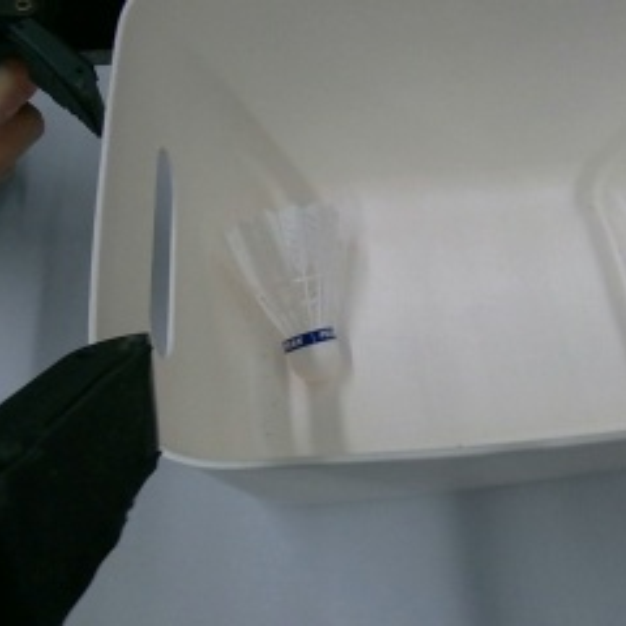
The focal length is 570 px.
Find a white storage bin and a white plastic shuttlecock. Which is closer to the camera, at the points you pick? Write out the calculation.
White storage bin: pixel (528, 139), depth ≈ 31.1 cm
White plastic shuttlecock: pixel (285, 243), depth ≈ 26.6 cm
Depths: 26.6 < 31.1
Closer to the camera: white plastic shuttlecock
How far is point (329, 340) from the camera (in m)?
0.281
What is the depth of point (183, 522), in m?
0.261
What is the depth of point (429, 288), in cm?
30.9
